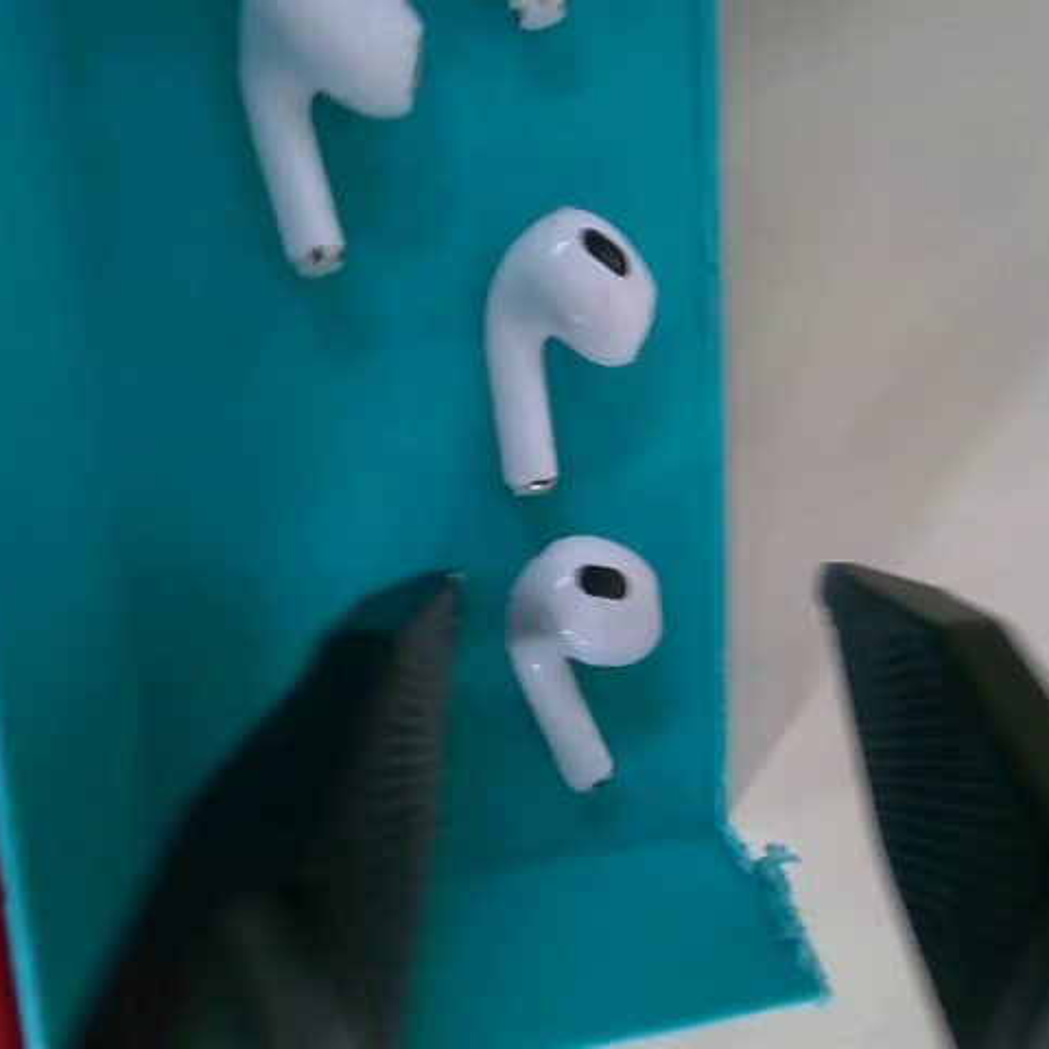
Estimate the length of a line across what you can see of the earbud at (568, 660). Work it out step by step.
Physical size: about 2.9 cm
Endpoints: (543, 730), (613, 542)
Apparent size = sqrt((613 - 543)^2 + (730 - 542)^2) = 201 px
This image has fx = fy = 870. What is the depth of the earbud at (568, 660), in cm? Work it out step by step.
Distance = focal length * physical size / apparent size = 870 * 2.9 / 201 = 12.6 cm
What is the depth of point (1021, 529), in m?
0.137
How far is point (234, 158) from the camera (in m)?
0.103
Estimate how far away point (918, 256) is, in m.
0.125
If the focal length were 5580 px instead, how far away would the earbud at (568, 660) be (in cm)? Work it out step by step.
Distance = focal length * physical size / apparent size = 5580 * 2.9 / 201 = 80.5 cm
